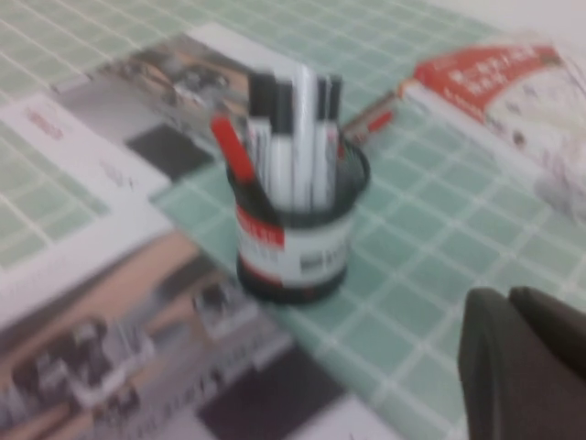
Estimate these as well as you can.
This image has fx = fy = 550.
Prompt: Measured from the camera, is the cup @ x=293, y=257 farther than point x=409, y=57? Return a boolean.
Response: False

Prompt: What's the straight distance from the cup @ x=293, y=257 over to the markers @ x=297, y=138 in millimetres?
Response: 77 mm.

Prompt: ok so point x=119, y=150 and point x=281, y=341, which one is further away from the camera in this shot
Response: Point x=119, y=150.

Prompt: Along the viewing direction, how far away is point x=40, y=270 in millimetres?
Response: 398 mm.

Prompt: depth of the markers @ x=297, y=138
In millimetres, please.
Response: 334 mm.

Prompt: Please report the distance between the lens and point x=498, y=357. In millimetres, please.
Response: 90 mm.

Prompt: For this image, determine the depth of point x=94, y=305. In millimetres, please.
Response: 377 mm.

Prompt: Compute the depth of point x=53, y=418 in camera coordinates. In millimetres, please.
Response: 320 mm.

